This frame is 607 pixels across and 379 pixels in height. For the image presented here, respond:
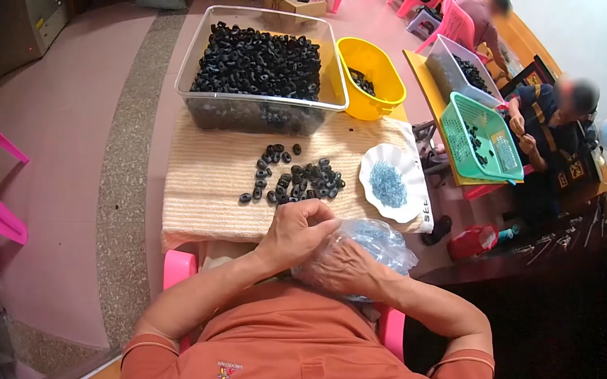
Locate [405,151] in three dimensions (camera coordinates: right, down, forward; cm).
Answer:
(26.6, -9.8, 60.2)

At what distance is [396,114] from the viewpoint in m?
0.677

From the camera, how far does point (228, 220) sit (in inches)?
16.91

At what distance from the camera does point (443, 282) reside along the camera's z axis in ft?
3.707

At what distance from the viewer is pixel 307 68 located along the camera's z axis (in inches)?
20.58

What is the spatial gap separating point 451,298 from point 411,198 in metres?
0.278

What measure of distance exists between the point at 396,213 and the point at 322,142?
0.229 meters

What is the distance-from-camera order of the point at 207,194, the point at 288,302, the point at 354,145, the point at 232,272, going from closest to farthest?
the point at 232,272 < the point at 288,302 < the point at 207,194 < the point at 354,145

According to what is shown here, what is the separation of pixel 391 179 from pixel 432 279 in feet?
3.076

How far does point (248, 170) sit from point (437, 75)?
82.9 cm

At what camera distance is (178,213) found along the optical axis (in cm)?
40.8

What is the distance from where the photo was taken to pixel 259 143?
49.1 cm

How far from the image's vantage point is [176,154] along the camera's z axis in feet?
1.453

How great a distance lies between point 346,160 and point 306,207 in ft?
0.793

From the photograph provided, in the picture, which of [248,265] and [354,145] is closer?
[248,265]

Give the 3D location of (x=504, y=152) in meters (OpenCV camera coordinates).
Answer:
(0.829, -0.146, 0.768)

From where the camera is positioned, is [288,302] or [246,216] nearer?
[288,302]

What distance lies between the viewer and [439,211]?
1260mm

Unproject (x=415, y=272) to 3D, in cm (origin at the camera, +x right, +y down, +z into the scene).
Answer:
(58.0, 44.4, 114.9)

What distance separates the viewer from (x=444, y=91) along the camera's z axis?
30.62 inches

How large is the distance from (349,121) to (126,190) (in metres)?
0.900

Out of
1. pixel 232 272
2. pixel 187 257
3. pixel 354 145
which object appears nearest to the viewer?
pixel 232 272
